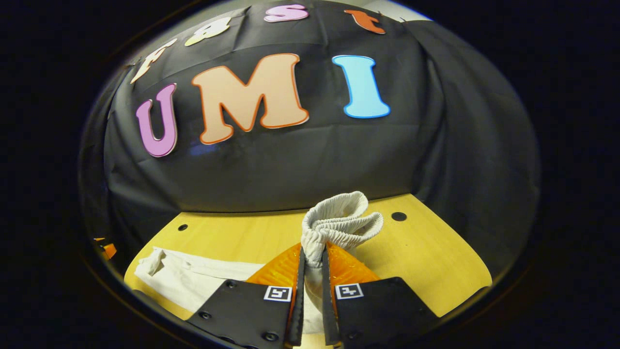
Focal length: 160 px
Operator: From the camera, how far is the spot at 263,182?
Robot: 49.4 cm
Operator: Work out how far the spot at 273,184 is from the camera's viewpoint.
Robot: 50.1 cm
Operator: Tell me how far into the scene the spot at 223,165 sits, measured from the camera.
Robot: 45.1 cm
